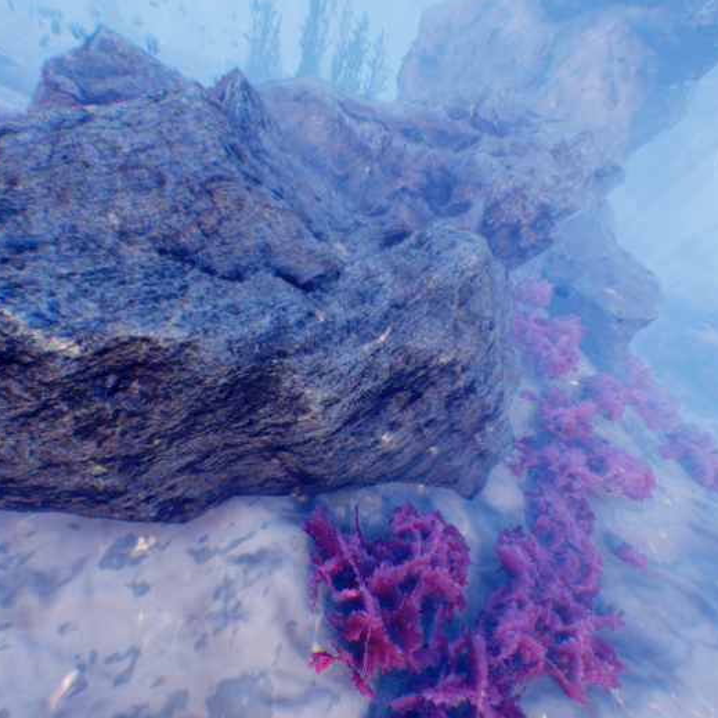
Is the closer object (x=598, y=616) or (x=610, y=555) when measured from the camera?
(x=598, y=616)

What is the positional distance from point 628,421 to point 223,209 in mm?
10495

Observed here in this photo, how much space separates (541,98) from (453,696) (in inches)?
644

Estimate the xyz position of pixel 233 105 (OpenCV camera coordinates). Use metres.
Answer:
(-1.67, -3.32, 6.10)

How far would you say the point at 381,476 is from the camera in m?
5.60

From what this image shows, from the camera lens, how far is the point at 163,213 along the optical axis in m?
4.27

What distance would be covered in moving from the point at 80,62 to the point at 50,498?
7058mm

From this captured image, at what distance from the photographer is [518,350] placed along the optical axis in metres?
10.7

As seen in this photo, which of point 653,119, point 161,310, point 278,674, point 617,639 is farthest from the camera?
point 653,119

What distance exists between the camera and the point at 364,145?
9.60 meters

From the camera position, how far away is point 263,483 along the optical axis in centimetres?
484

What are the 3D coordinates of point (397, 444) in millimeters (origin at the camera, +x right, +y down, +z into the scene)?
(459, 1031, 5176)

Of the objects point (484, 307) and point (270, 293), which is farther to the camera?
point (484, 307)

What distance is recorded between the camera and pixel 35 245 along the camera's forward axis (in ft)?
11.5

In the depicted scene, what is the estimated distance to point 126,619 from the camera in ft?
13.2

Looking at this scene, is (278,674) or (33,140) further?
(33,140)

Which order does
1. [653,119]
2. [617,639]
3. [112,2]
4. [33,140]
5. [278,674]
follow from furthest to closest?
[112,2], [653,119], [617,639], [33,140], [278,674]

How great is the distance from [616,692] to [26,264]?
27.1ft

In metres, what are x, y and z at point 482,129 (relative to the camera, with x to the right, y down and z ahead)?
(3.01, -5.57, 11.22)

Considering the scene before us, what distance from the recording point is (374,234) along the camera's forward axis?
232 inches

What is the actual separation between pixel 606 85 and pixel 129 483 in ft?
56.3

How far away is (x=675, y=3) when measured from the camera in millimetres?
13575

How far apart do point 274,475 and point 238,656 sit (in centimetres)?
171
